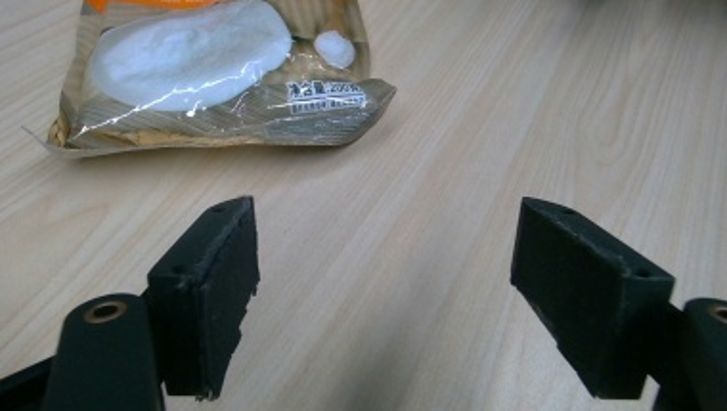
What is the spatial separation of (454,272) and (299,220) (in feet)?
0.203

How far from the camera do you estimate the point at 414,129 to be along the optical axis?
194mm

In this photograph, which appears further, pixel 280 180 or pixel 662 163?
pixel 662 163

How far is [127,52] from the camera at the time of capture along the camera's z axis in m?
0.178

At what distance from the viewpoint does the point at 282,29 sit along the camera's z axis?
0.192m

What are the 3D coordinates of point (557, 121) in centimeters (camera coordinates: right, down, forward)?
(9.5, -4.1, 20.5)

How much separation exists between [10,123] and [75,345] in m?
0.176

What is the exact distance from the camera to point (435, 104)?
20.5 cm

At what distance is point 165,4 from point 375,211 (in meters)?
0.165

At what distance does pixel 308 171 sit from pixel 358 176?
21 mm

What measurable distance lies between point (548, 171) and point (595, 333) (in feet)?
0.410

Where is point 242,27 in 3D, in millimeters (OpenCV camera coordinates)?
(-57, -84, 190)

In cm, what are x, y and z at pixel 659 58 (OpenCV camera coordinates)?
(17.0, -8.5, 24.2)

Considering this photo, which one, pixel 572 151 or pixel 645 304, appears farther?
pixel 572 151

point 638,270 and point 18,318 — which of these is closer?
point 638,270

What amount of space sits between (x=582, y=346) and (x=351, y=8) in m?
0.209

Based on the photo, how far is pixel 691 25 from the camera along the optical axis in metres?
0.264

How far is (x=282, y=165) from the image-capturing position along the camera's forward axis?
176 millimetres

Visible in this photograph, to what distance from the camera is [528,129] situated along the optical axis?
7.90 inches

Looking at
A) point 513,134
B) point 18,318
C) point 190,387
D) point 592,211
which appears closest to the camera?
point 190,387

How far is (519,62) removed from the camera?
0.229 meters

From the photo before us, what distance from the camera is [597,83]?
0.737 feet

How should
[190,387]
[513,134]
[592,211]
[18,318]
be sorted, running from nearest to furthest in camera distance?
[190,387]
[18,318]
[592,211]
[513,134]
